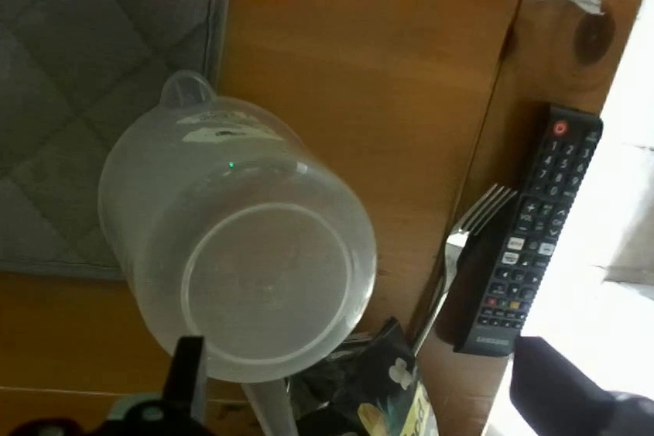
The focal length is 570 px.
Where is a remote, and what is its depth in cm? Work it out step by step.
Position in the image: (572, 132)
Edges: (482, 355), (579, 112)
Span in the image = sqrt((579 - 482)**2 + (355 - 112)**2) = 262 px
Real span ~ 16.7 cm
Distance = focal length * real span / span in the image = 570 * 16.7 / 262 = 36.3 cm
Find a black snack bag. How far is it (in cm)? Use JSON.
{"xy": [369, 434], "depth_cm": 32.3}
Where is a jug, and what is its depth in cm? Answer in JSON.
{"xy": [238, 231], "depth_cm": 20.5}
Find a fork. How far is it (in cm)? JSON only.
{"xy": [469, 225], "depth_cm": 37.6}
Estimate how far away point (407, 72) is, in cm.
33.8
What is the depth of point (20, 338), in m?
0.358
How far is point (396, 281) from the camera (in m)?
0.389
